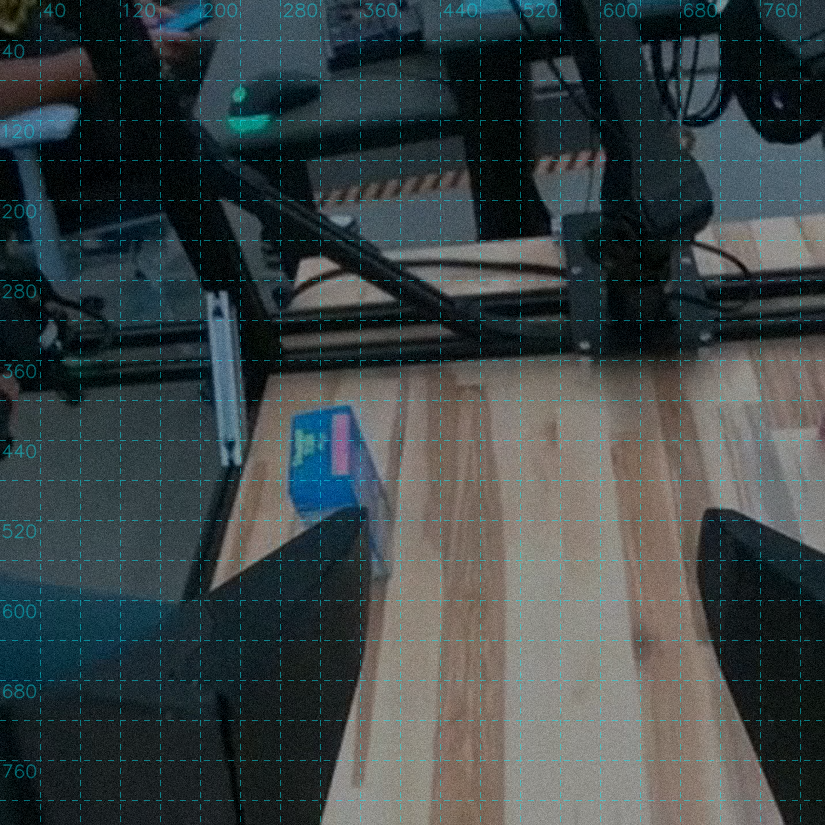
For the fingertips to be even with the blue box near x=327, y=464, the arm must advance 0.358 m.
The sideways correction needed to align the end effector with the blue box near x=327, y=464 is 0.108 m left.
